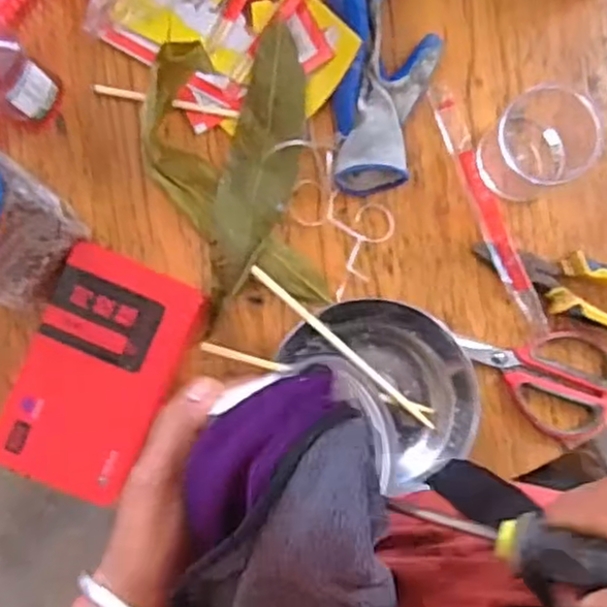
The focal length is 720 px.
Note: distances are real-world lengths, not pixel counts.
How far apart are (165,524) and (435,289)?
1.323 feet

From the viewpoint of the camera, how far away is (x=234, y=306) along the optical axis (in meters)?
0.685

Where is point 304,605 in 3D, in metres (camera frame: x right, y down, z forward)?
(0.000, 0.135, 0.324)

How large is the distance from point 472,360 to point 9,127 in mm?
489

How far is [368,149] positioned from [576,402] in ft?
0.995

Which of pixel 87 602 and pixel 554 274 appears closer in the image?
pixel 87 602

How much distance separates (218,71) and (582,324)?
1.364 ft

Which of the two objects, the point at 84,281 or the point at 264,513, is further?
the point at 84,281

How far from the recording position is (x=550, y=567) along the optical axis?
0.299 m

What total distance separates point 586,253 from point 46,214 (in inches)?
18.85

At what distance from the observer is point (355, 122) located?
0.674 metres

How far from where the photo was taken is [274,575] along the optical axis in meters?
0.317

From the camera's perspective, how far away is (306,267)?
685 mm

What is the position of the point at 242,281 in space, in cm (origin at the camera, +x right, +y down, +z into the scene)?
(-5.7, -2.0, 66.4)

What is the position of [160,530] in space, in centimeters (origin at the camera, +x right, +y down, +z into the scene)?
(-7.0, 11.0, 34.9)

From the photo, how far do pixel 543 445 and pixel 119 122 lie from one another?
50.6 cm

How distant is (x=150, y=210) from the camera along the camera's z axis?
0.689m

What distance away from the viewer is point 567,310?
26.07 inches

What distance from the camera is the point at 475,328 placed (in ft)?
2.243

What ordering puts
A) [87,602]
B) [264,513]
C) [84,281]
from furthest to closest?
[84,281], [87,602], [264,513]

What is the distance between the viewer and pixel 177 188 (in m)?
0.677

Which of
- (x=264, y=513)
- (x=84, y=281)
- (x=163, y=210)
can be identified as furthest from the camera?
(x=163, y=210)

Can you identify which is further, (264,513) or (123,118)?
(123,118)
